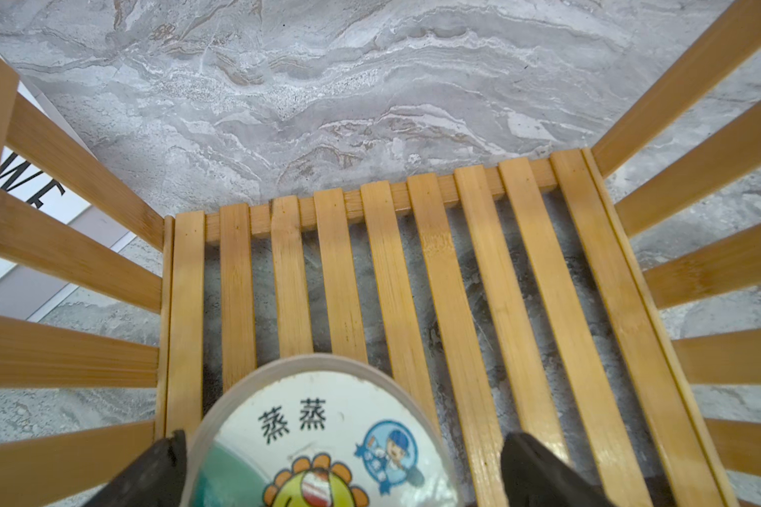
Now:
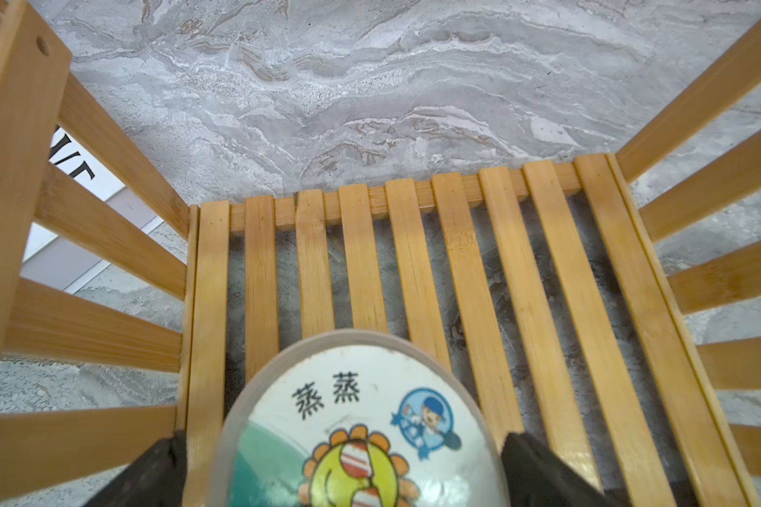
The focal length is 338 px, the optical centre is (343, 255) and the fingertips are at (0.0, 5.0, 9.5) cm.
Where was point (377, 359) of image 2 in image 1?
[345, 387]
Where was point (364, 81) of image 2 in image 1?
[340, 82]
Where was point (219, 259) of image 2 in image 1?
[194, 271]
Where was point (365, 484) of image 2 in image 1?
out of view
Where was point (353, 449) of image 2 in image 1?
[314, 478]
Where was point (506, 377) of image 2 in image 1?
[482, 379]
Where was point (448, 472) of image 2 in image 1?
out of view
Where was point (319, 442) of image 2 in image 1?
[281, 468]
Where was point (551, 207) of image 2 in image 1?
[526, 205]
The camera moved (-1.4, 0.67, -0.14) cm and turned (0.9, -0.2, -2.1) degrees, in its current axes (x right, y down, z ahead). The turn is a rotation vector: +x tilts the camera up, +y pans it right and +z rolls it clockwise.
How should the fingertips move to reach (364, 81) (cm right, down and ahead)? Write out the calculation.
In image 1: (340, 82)
Lens distortion: small
With the camera's turn undone = (340, 82) rotated by (-0.9, 0.2, 2.1) degrees = (347, 89)
Shift in x = 347 - 364 = -17 px
Pixels from centre = 347 - 343 = 4 px
Depth = (focal length * move right - pixels from centre * move ahead) / shift = (338 * (-1.4) - 4 * (-0.14)) / (-17) = (-473.2 - (-0.56)) / (-17) = -472.64 / (-17) = 27.8 cm
Right of the camera: about 1.7 cm
Down from the camera: about -13.4 cm
Offset = (right, down, depth) - fingertips = (1.7, -13.4, 27.8) - (0.0, 5.0, 9.5) = (1.7, -18.4, 18.3) cm
Is that point where the fingertips would close? no
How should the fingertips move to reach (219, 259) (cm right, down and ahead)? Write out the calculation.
In image 1: (194, 271)
Lens distortion: small
With the camera's turn undone = (194, 271) rotated by (-0.9, 0.2, 2.1) degrees = (195, 271)
Shift in x = 195 - 219 = -24 px
Pixels from centre = 195 - 343 = -148 px
Depth = (focal length * move right - pixels from centre * move ahead) / shift = (338 * (-1.4) - (-148) * (-0.14)) / (-24) = (-473.2 - 20.72) / (-24) = -493.92 / (-24) = 20.6 cm
Right of the camera = (x - centre x) * depth / focal length = (219 - 343) * 20.6 / 338 = -7.6 cm
Down from the camera = (y - centre y) * depth / focal length = (259 - 255) * 20.6 / 338 = 0.2 cm
Offset = (right, down, depth) - fingertips = (-7.6, 0.2, 20.6) - (0.0, 5.0, 9.5) = (-7.6, -4.8, 11.1) cm
Is that point where the fingertips would close? no
